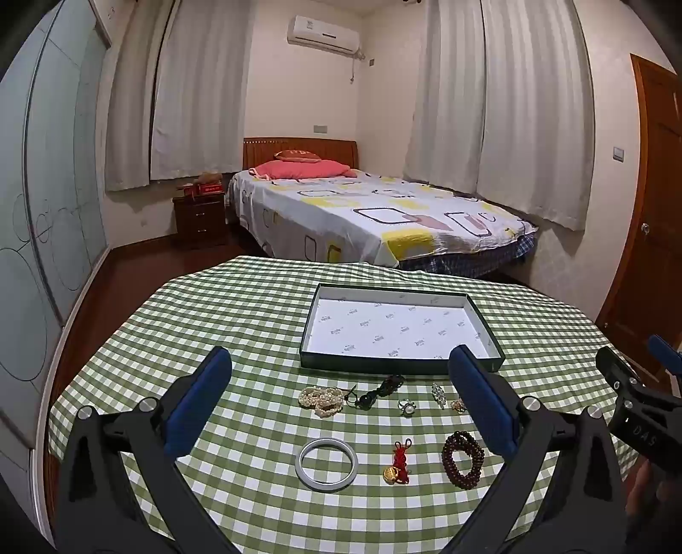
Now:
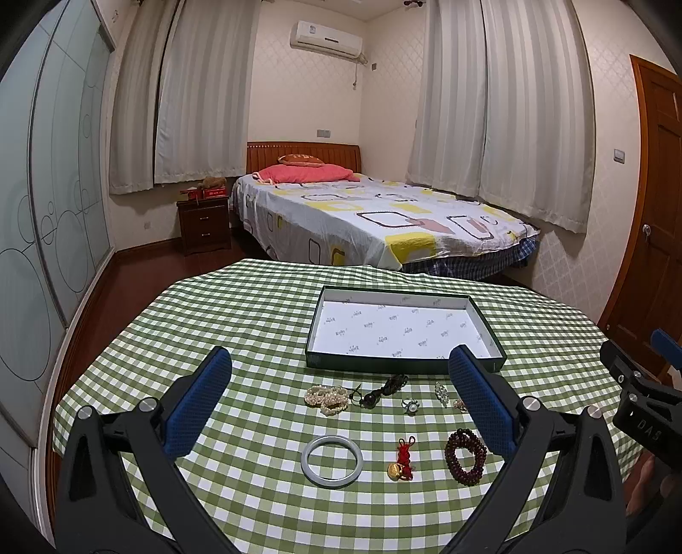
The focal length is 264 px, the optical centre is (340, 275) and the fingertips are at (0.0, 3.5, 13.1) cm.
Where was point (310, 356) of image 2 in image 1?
[304, 356]
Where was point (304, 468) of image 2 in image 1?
[298, 472]
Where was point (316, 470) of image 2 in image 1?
[310, 473]
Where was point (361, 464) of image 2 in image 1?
[356, 467]
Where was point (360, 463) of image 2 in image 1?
[355, 467]
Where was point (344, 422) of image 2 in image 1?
[339, 424]
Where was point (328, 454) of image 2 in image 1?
[322, 457]
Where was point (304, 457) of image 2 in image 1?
[299, 460]
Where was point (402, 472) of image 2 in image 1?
[398, 475]
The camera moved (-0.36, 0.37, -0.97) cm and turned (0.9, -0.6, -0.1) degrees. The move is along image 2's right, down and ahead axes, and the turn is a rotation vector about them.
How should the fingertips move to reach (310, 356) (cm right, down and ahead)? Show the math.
Same point in image 1: (304, 356)
Lens distortion: small
Corrected for the turn = (304, 356) rotated by (-0.9, 0.6, 0.1) degrees = (306, 360)
Parallax in x = 306 − 310 = -4 px, too small to triangulate
Depth by eye ≈ 37.3 cm
Right of the camera ≈ -4.5 cm
Down from the camera ≈ 12.0 cm
From the fingertips = (right, down, depth) − fingertips = (-4.5, 12.0, 37.3) − (0.0, 3.5, 13.1) = (-4.5, 8.5, 24.2) cm
Between the fingers? no
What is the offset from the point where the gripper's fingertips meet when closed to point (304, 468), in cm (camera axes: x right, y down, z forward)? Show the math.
Same point in image 1: (298, 472)
Lens distortion: too large to triangulate
Depth by eye ≈ 22.9 cm
Right of the camera ≈ -4.0 cm
Down from the camera ≈ 21.2 cm
From the fingertips = (right, down, depth) − fingertips = (-4.0, 21.2, 22.9) − (0.0, 3.5, 13.1) = (-4.0, 17.7, 9.8) cm
Between the fingers? no
